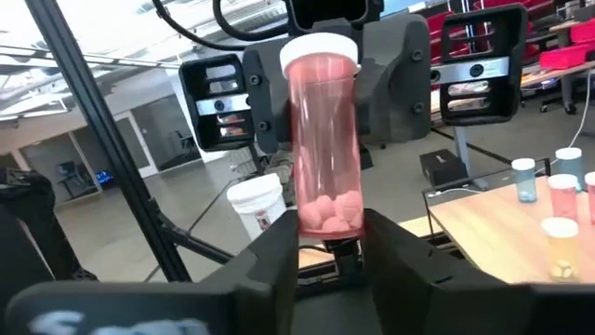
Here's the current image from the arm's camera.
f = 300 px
If a divider were set up midway between the blue bottle at pixel <523, 164> and the pink bottle at pixel <319, 55>, which compartment would the blue bottle at pixel <523, 164> end up in, from the camera's view: left or right? -> right
If the camera wanted to lean toward the blue bottle at pixel <523, 164>, which way would it lean, left or right? -> right
Reading the picture downward from its upper edge, which comes last, the blue bottle at pixel <523, 164> or the pink bottle at pixel <319, 55>? -> the blue bottle
Someone says the blue bottle at pixel <523, 164> is farther from the camera than the pink bottle at pixel <319, 55>. Are they right? -> yes
Of the statements the pink bottle at pixel <319, 55> is nearer or the blue bottle at pixel <523, 164> is nearer, regarding closeness to the lens, which one is an error? -> the blue bottle is nearer
